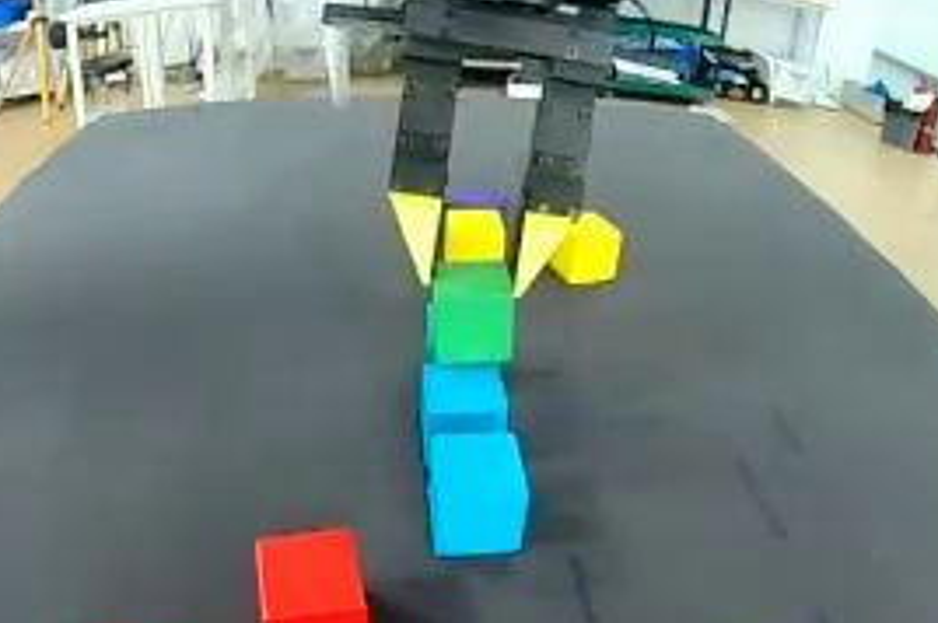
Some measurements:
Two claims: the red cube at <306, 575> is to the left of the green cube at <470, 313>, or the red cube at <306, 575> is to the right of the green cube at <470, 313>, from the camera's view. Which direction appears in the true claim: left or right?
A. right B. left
B
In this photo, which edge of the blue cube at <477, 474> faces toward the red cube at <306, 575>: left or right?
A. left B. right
A
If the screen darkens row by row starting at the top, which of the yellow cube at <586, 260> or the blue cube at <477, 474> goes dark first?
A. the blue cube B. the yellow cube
B
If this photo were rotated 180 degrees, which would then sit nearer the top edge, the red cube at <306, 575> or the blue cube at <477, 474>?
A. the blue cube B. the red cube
B
